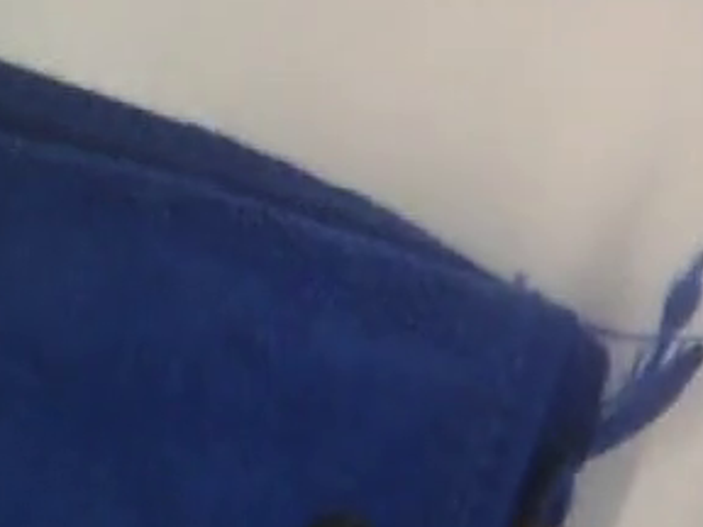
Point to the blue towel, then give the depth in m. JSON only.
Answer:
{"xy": [20, 442], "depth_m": 0.180}

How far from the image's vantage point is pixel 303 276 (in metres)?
0.17

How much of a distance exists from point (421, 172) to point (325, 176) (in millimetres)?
15

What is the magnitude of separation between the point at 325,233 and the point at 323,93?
1.16 inches

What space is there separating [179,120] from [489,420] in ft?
0.24

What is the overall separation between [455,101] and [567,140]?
1.9cm

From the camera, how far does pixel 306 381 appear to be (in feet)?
0.56

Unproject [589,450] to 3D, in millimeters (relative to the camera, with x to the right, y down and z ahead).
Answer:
(35, 28, 175)

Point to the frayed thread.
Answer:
[687, 293]

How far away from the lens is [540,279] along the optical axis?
0.18 m

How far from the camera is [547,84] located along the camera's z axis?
0.611ft

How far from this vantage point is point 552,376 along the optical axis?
167 millimetres

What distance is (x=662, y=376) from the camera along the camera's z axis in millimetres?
176

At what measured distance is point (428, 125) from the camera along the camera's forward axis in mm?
189

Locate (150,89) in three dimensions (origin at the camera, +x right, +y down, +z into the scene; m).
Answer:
(-0.033, -0.028, 0.200)

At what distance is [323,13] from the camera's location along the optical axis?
19.5 centimetres
